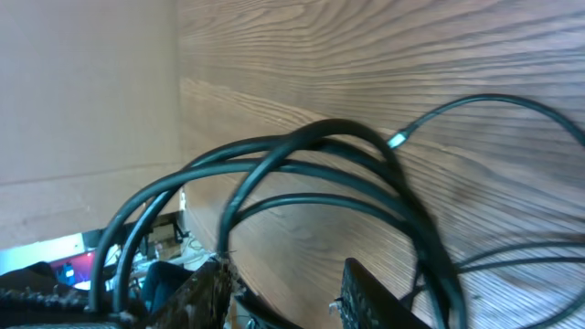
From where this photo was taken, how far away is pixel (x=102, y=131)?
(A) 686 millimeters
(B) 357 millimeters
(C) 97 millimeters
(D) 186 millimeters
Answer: A
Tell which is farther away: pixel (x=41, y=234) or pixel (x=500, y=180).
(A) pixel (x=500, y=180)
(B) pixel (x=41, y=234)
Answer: B
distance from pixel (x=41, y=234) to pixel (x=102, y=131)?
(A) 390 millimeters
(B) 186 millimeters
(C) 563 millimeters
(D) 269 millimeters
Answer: D
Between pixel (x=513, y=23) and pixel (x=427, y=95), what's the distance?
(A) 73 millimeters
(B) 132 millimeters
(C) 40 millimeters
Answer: A
